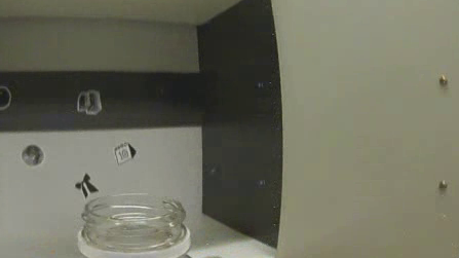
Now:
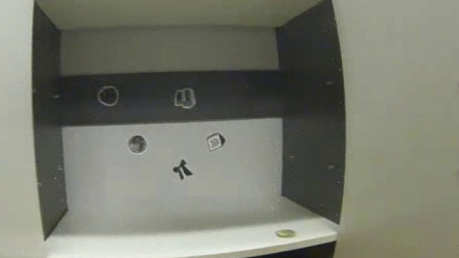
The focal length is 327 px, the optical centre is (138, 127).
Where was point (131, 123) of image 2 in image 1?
[26, 131]
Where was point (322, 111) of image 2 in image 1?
[250, 120]
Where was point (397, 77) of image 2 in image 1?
[354, 74]
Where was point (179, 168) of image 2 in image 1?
[82, 183]
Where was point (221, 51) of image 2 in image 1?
[133, 49]
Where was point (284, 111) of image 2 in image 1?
[204, 119]
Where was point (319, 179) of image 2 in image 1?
[248, 197]
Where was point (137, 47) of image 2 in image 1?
[36, 41]
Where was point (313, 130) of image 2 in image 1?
[239, 140]
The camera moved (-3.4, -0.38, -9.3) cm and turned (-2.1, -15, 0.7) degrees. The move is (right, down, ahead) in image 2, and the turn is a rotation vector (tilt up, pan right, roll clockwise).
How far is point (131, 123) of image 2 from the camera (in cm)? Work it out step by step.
In image 1: (26, 131)
Lens distortion: too large to triangulate
Depth by eye ≈ 65.0 cm
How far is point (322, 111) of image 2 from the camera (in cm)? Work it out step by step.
In image 1: (250, 120)
Lens distortion: too large to triangulate
Depth by eye ≈ 48.5 cm
